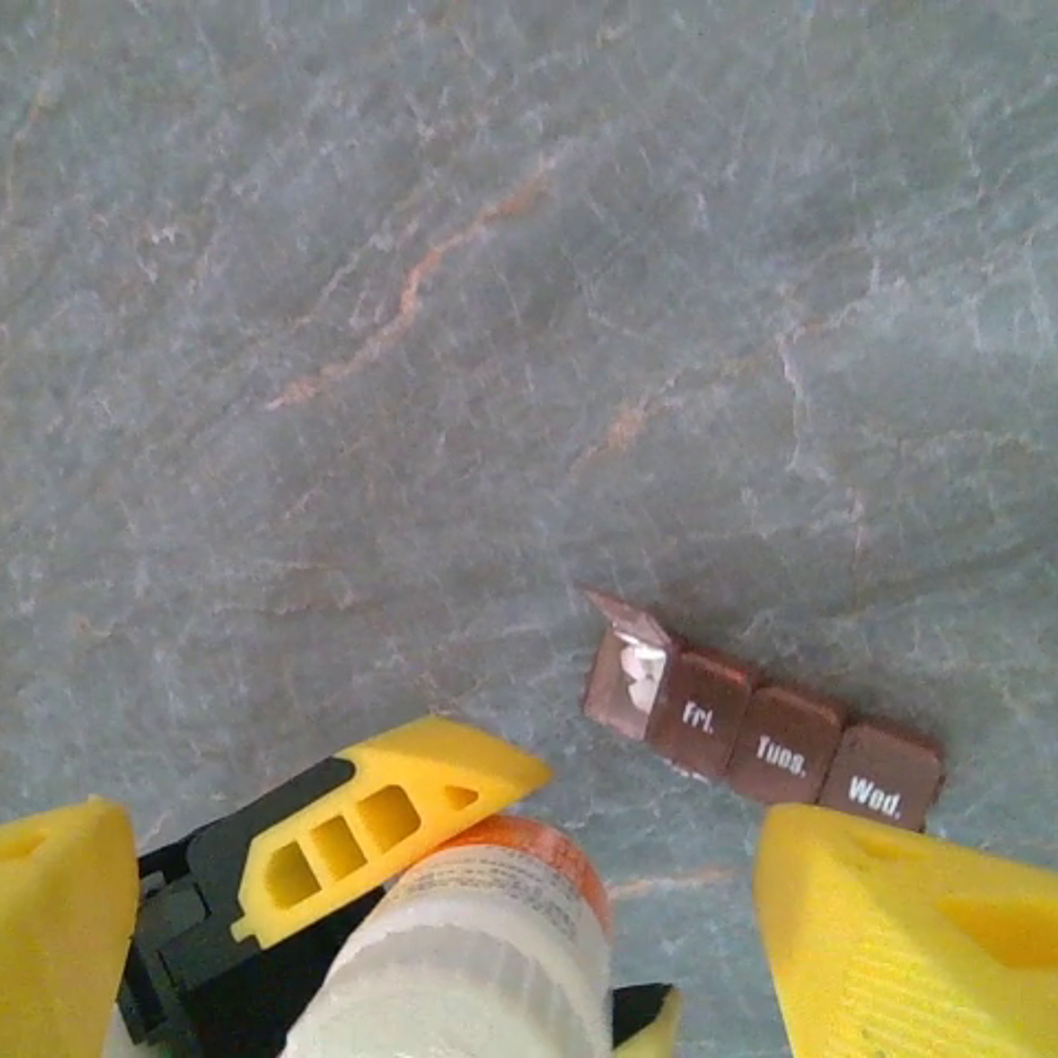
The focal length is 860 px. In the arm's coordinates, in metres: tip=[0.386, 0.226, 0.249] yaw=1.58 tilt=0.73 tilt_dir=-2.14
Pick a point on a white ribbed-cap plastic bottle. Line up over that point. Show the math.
White ribbed-cap plastic bottle: at (461, 970)
Going straight down, the gripper lands at: (868, 583)
Gap right in the image ≈ -0.005 m
Gap up in the image ≈ -0.022 m
Image right, in the arm's axes = (cos(yaw), sin(yaw)) = (cos(1.58), sin(1.58)) = (-0.009, 1.000)
Image up, in the arm's axes = (-sin(yaw), cos(yaw)) = (-1.000, -0.009)
Move = gap right × image right + gap up × image up = -0.005 × (-0.009, 1.000) + (-0.022) × (-1.000, -0.009) = (0.022, -0.005) m
Target = tip + move = (0.386, 0.226) + (0.022, -0.005) = (0.408, 0.221) m
Distance to move = √(0.022² + (-0.005)²) = 0.023 m
Already lined up (within 0.02 m)? 0.023 ≥ 0.02, so no
